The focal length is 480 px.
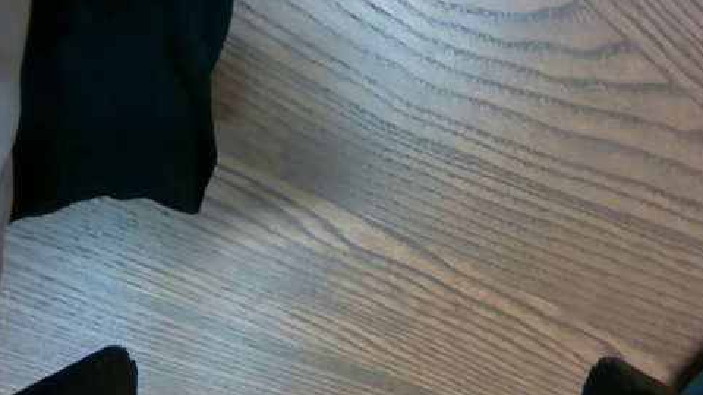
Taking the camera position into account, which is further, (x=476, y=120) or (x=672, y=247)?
(x=672, y=247)

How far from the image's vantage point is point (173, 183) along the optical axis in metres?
0.132

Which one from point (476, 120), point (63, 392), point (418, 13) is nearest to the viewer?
point (63, 392)

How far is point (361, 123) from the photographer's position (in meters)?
0.190

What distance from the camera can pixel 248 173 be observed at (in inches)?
7.44

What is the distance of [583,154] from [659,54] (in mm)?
53

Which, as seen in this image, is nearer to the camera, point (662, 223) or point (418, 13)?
point (418, 13)

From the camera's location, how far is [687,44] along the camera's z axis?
0.205 meters

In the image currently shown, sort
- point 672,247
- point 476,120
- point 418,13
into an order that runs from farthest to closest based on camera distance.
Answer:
1. point 672,247
2. point 476,120
3. point 418,13

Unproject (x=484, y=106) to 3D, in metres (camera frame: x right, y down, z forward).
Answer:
(0.055, -0.038, 0.198)

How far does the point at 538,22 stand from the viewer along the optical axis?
7.43 inches

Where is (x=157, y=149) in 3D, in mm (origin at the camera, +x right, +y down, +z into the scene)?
(-50, -12, 124)

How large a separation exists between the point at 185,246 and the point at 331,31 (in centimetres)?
10.3

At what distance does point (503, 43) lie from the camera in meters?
0.189

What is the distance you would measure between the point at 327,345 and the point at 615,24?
192mm

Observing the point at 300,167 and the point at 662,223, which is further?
the point at 662,223

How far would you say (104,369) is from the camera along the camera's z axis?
8.5 centimetres

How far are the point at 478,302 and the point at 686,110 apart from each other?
0.134 m

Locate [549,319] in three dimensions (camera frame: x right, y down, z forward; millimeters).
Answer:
(107, 66, 252)

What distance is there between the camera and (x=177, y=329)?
210 mm

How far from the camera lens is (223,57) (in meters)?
0.171

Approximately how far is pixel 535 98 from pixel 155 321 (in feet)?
0.619

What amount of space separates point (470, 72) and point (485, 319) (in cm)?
12.7
